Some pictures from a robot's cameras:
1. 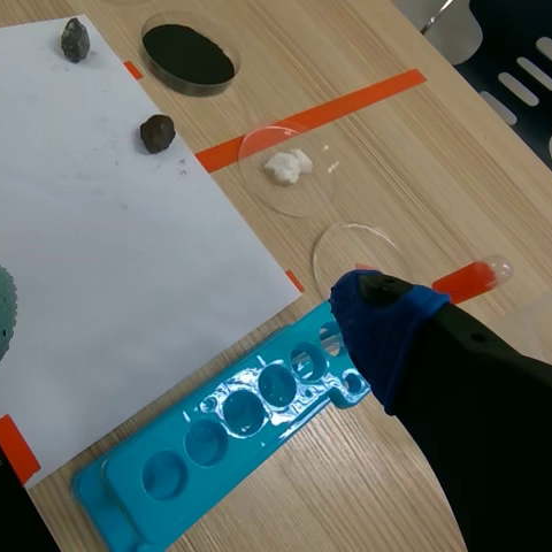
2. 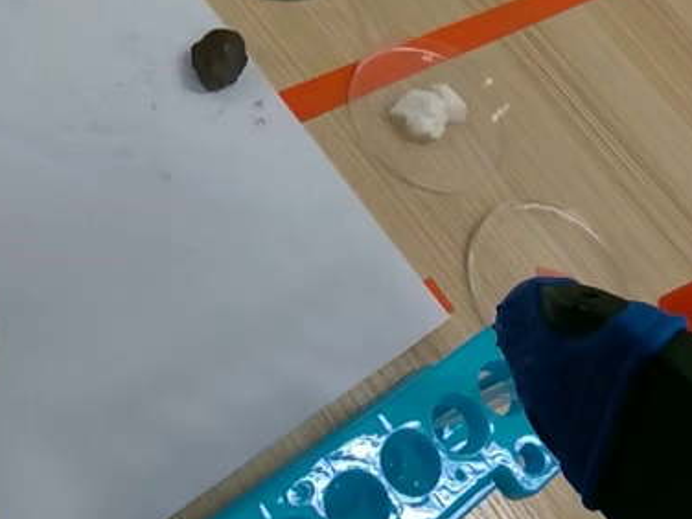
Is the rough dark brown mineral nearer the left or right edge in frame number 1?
left
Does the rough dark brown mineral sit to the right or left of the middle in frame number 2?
left
